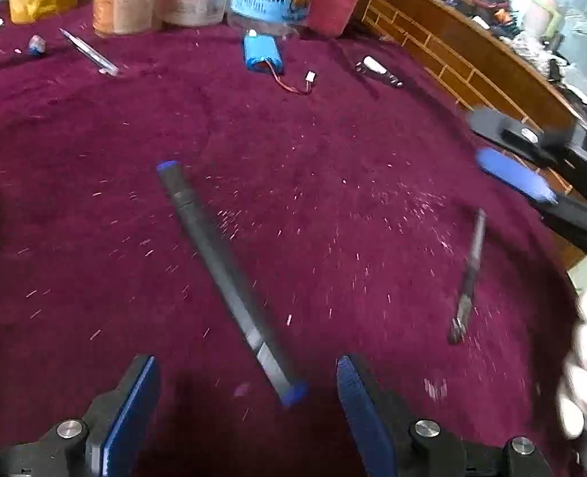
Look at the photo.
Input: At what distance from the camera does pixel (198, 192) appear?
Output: 20.3 cm
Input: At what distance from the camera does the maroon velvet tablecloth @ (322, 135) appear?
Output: 27.8 cm
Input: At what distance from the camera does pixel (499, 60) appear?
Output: 73.6 cm
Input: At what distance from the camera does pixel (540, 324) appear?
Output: 23.5 cm
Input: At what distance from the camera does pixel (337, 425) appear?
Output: 14.5 cm
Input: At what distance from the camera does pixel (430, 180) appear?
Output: 29.1 cm
